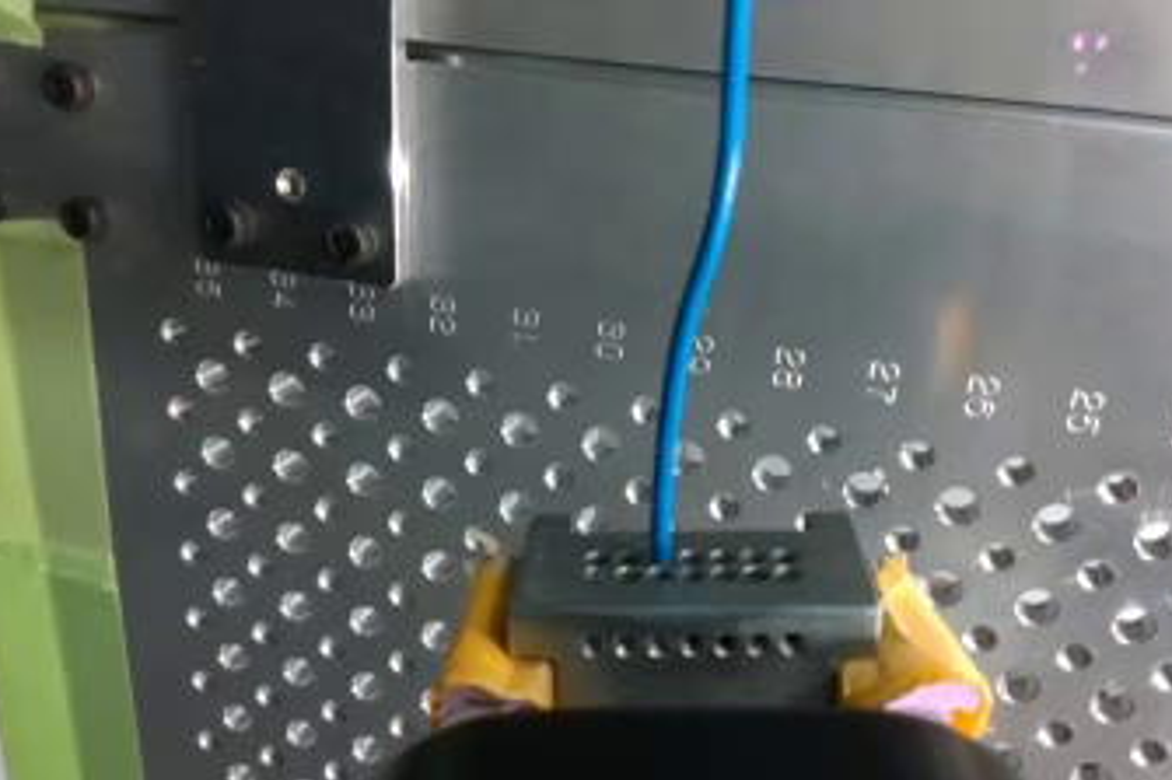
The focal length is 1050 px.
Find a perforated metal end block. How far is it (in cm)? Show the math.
Location: (725, 627)
Opposite edges: (512, 610), (876, 610)
Span in pixels = 876 - 512 = 364 px
Actual span ≈ 3.9 cm
Depth = focal length · actual span / span in pixels = 1050 · 3.9 / 364 = 11.2 cm
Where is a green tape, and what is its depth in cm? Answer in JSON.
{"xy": [5, 271], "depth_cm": 26.5}
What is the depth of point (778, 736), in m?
0.081
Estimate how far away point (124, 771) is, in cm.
31.5
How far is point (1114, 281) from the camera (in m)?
0.203
